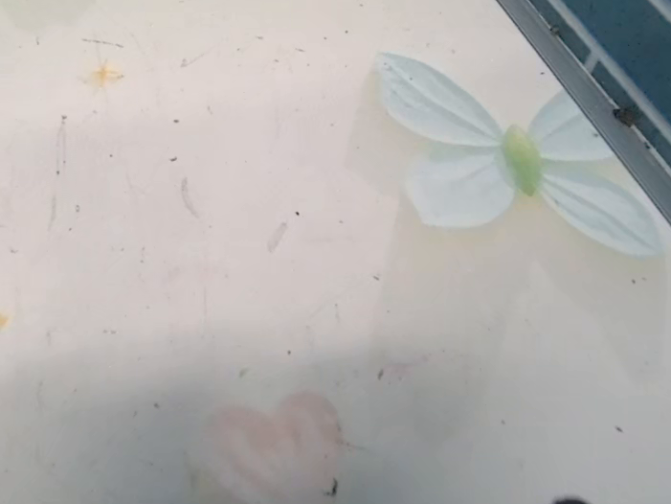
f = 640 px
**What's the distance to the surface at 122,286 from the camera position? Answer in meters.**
0.19

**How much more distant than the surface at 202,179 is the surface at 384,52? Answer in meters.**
0.06

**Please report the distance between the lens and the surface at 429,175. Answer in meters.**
0.25

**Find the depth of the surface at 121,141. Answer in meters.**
0.22

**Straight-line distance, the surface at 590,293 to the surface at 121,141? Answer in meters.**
0.16

